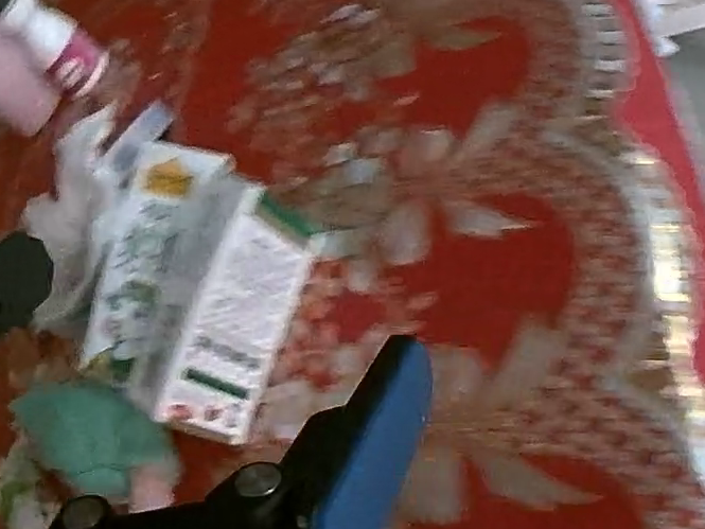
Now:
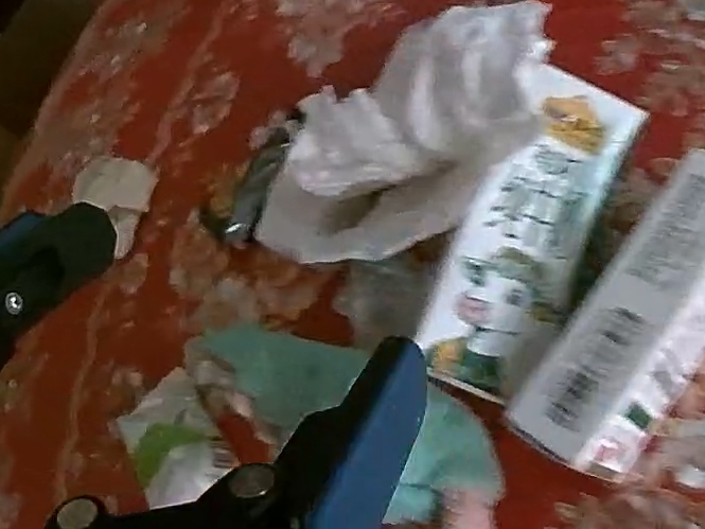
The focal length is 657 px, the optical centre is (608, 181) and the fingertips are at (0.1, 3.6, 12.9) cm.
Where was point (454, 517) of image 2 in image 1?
[133, 484]
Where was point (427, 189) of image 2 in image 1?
[94, 254]
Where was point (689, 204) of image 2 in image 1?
[209, 216]
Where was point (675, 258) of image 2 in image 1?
[201, 258]
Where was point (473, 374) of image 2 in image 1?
[119, 374]
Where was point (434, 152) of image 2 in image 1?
[84, 226]
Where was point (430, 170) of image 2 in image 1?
[85, 239]
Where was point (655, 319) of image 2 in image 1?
[186, 308]
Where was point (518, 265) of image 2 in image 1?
[138, 290]
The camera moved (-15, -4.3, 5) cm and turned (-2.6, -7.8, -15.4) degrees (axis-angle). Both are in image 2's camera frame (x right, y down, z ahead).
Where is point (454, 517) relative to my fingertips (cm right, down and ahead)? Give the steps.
Match in image 1: (133, 484)
Lens distortion: too large to triangulate
Estimated depth ~ 18.6 cm
Right of the camera ~ -4.9 cm
Down from the camera ~ 10.8 cm
From the fingertips = (right, down, depth) - fingertips = (-4.9, 10.8, 18.6) - (0.1, 3.6, 12.9) = (-5.0, 7.2, 5.7) cm
Between the fingers? no
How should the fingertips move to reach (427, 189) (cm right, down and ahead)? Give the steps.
Match in image 1: (94, 254)
Lens distortion: too large to triangulate
Estimated depth ~ 23.0 cm
Right of the camera ~ -6.5 cm
Down from the camera ~ 0.3 cm
From the fingertips = (right, down, depth) - fingertips = (-6.5, 0.3, 23.0) - (0.1, 3.6, 12.9) = (-6.6, -3.3, 10.1) cm
Between the fingers? no
